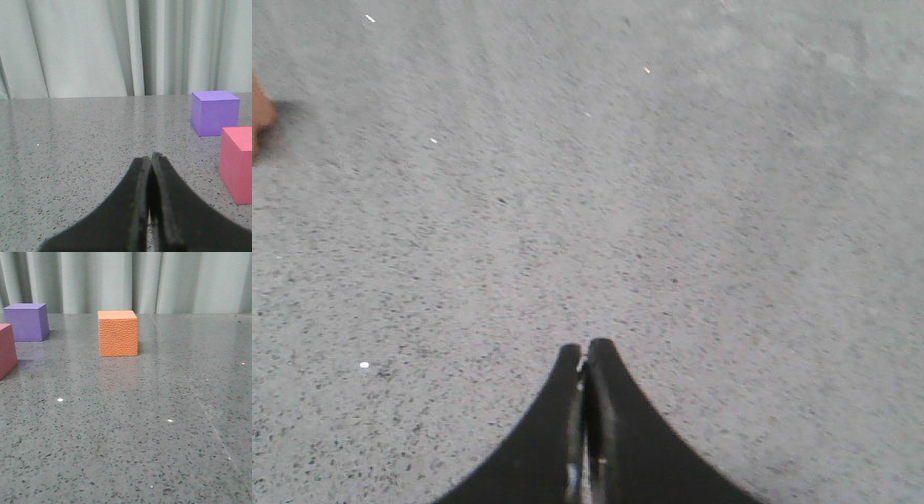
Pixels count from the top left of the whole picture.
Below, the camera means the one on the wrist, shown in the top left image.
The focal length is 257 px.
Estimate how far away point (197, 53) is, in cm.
64.5
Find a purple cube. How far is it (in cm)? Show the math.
Position in the image: (214, 112)
Edges: (191, 113), (239, 113)
Size in pixels = 239 - 191 = 48 px
Real size ≈ 8.1 cm
Depth = focal length * real size / size in pixels = 257 * 8.1 / 48 = 43.4 cm
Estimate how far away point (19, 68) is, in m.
0.622
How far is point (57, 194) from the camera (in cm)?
27.6
